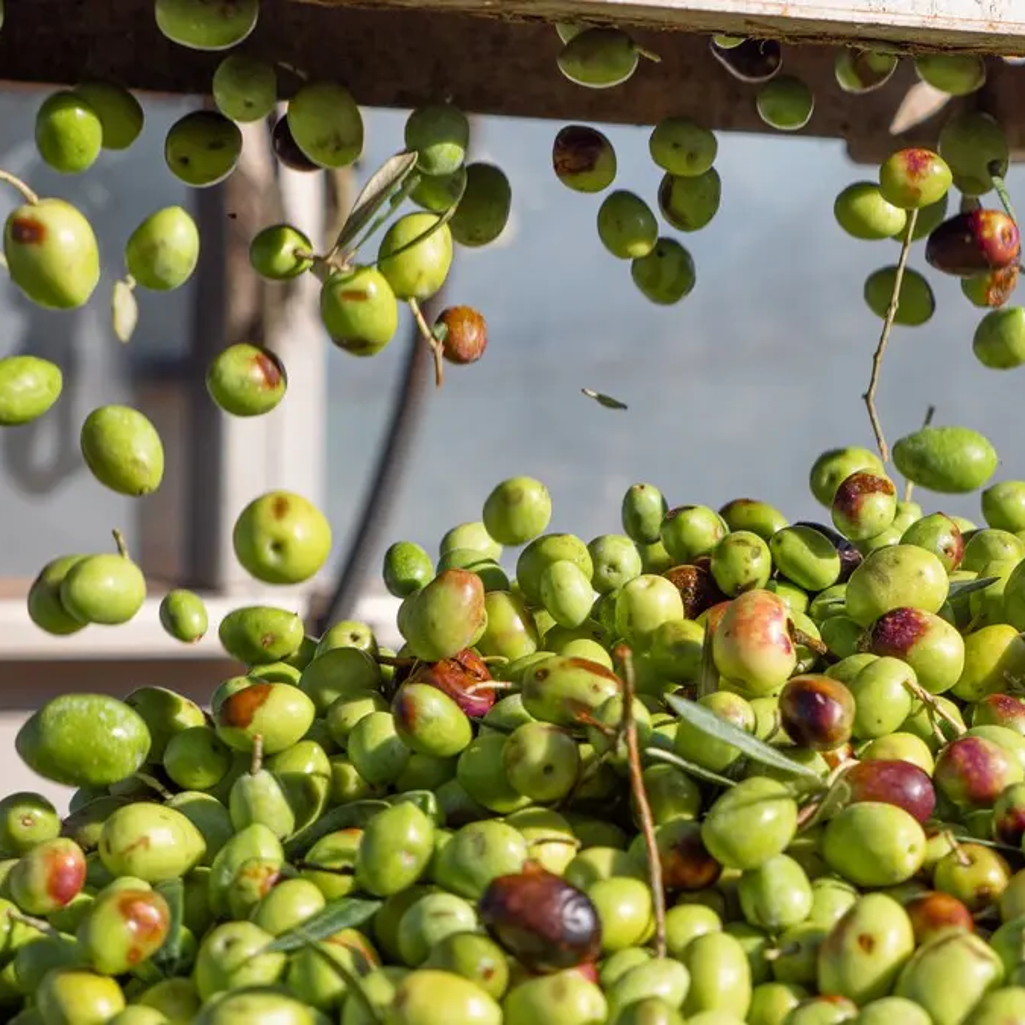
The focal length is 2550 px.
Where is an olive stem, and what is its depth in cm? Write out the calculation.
Location: (640, 797)
Opposite edges: (621, 644), (662, 958)
Apparent span = √((662 - 621)² + (958 - 644)²) = 317 px
Real span ≈ 6.4 cm
Depth = focal length × real span / apparent span = 2550 × 6.4 / 317 = 51.5 cm
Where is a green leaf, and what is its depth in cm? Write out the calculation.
Location: (738, 740)
Opposite edges: (665, 699), (826, 785)
Apparent span = √((826 - 665)² + (785 - 699)²) = 183 px
Real span ≈ 3.8 cm
Depth = focal length × real span / apparent span = 2550 × 3.8 / 183 = 53.0 cm
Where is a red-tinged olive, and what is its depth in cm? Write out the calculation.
Location: (542, 919)
Opposite edges: (483, 892), (600, 951)
Apparent span = √((600 - 483)² + (951 - 892)²) = 131 px
Real span ≈ 2.5 cm
Depth = focal length × real span / apparent span = 2550 × 2.5 / 131 = 48.7 cm
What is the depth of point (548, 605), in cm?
62.0
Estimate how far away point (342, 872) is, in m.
0.535
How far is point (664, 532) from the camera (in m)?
0.662
